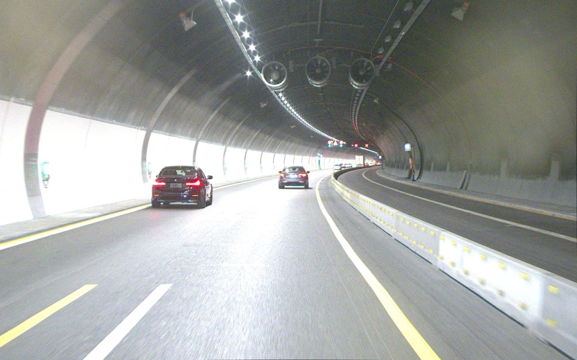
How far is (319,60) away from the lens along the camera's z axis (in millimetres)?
58314

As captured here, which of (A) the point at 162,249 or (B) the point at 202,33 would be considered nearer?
(A) the point at 162,249

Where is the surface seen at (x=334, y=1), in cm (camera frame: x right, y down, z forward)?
(196, -712, 4227)

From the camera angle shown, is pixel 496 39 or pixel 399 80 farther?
pixel 399 80

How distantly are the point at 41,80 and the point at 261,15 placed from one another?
17158 mm

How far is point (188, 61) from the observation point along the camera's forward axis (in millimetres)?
43207

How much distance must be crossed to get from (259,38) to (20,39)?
87.9 ft

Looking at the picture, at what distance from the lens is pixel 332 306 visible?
433 inches

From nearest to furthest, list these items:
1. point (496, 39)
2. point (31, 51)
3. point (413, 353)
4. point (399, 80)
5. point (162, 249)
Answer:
point (413, 353) → point (162, 249) → point (31, 51) → point (496, 39) → point (399, 80)

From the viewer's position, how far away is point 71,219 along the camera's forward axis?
2625 cm

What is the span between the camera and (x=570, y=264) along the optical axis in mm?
16102

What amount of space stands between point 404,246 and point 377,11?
83.8 feet

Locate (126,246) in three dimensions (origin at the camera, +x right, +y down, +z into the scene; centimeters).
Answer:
(-290, 127, 1871)

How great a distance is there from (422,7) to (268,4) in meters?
6.04

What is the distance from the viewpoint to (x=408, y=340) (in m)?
8.82

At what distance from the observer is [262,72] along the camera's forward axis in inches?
2415

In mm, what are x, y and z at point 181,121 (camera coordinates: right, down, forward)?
(-5518, -2854, 54036)

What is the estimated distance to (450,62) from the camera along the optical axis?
4865cm

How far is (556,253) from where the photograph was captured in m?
18.1

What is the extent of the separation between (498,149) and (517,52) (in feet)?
49.2

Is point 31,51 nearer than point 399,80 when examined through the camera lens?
Yes

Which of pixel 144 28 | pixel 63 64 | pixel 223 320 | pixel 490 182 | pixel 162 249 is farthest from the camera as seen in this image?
pixel 490 182

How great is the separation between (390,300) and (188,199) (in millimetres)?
22515
